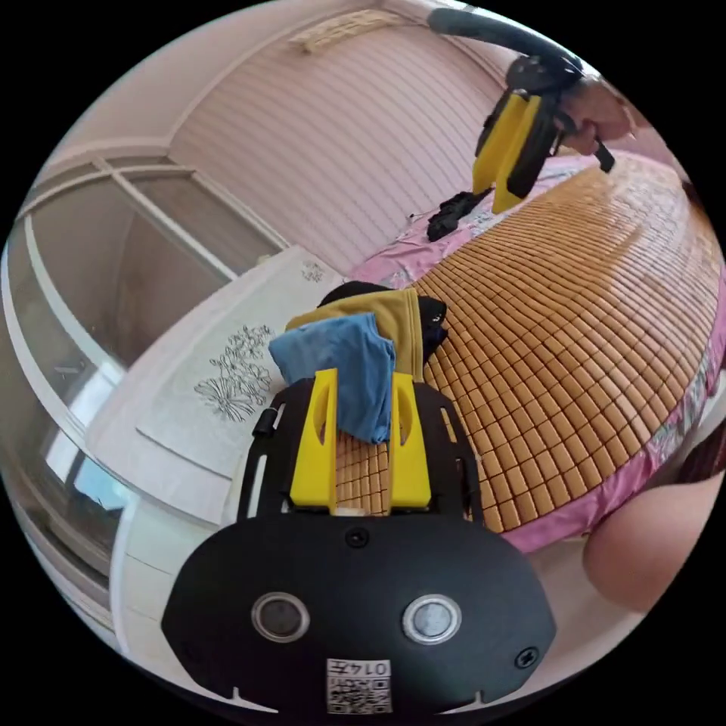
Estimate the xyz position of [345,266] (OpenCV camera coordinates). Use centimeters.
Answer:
(-27.2, -122.3, 235.6)

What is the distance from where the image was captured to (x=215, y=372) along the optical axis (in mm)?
671

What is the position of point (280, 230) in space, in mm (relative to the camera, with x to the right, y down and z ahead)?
(-991, -1583, 2005)

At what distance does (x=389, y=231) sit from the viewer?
2.11 m

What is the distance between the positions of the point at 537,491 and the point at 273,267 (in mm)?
1844

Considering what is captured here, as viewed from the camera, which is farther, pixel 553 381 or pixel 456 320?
pixel 456 320

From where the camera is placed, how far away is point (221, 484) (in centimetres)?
47.2

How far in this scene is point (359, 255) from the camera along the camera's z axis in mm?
2282

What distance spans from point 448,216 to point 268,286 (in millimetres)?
1354

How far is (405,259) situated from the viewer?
1421 millimetres

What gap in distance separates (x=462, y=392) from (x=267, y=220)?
2.64m

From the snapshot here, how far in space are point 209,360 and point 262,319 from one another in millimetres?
416

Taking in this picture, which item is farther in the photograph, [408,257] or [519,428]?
[408,257]

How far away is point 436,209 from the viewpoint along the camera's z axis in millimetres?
1740

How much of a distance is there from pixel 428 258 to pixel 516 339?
3.005 feet

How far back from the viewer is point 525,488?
26.6cm

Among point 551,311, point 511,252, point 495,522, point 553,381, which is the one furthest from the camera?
point 511,252

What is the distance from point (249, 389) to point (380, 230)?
2213 mm

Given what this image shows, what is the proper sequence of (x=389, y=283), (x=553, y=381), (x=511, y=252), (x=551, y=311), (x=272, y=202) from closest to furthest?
(x=553, y=381) → (x=551, y=311) → (x=511, y=252) → (x=389, y=283) → (x=272, y=202)

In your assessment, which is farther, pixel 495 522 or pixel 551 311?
pixel 551 311

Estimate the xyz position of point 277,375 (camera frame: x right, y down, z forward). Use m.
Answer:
(-0.396, 0.025, 0.880)

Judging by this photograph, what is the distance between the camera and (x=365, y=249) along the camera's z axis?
7.360ft

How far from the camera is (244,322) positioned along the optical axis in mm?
918
